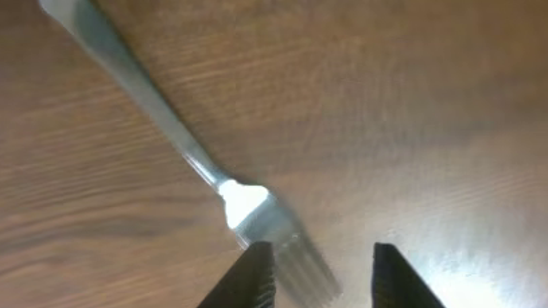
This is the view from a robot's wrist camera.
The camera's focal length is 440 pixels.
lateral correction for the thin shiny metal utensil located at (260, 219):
left
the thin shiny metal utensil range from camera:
210 mm
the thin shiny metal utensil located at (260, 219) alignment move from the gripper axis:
left by 28 mm, down by 67 mm
